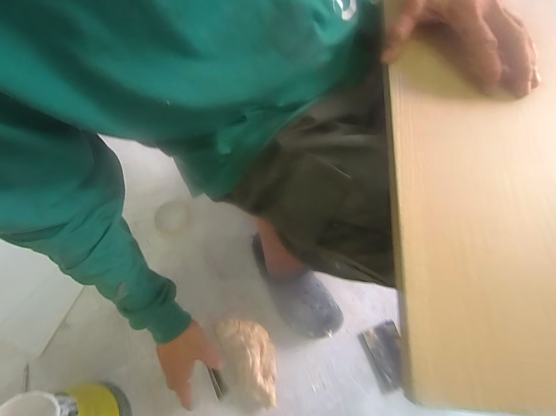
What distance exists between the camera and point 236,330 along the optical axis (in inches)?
22.20

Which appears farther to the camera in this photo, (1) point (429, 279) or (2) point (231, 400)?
(2) point (231, 400)

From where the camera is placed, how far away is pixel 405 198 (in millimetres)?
254

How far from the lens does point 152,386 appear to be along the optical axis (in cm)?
55.0

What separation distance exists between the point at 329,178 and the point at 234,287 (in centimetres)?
41.9

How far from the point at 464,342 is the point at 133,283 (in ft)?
1.17

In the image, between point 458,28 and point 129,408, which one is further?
point 129,408

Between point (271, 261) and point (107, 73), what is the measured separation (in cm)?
43.6

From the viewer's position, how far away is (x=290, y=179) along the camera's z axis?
30.8cm

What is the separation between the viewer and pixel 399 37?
0.30 metres

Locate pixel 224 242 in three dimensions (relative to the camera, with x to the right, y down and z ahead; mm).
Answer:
(-125, 80, 667)

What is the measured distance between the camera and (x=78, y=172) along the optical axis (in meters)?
0.28

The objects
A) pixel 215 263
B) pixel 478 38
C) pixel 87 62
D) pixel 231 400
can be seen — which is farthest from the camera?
pixel 215 263

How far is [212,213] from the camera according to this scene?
685 mm

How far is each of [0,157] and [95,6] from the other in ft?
0.42

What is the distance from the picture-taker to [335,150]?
0.966ft

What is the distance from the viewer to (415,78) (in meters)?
0.30

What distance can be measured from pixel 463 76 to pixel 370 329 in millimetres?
487

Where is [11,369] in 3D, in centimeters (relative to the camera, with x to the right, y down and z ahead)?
(-53.0, 32.0, 56.3)

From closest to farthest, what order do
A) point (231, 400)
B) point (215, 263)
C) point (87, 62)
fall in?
point (87, 62), point (231, 400), point (215, 263)

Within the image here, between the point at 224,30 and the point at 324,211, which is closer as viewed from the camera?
the point at 224,30

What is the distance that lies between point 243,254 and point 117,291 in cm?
32.2

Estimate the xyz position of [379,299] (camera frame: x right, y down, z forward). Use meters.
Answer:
(0.218, 0.198, 0.610)
